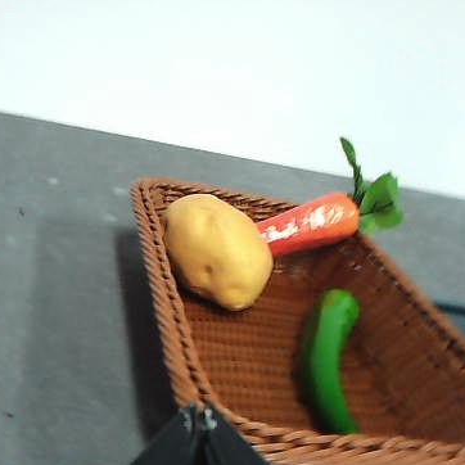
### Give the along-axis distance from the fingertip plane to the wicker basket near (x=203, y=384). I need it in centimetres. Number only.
10

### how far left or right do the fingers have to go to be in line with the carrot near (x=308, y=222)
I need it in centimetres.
8 to the right

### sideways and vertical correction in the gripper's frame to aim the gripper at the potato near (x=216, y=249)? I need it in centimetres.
1 to the right, 3 down

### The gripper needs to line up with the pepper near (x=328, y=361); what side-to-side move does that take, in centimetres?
8 to the right

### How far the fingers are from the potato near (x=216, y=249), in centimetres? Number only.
25

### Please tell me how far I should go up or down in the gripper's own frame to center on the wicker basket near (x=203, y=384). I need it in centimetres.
4 down

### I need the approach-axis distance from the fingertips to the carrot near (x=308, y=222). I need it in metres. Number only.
0.33

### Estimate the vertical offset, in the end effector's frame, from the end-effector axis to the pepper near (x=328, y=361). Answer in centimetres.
8 down

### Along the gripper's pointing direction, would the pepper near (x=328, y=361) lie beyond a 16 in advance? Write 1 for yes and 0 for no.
0

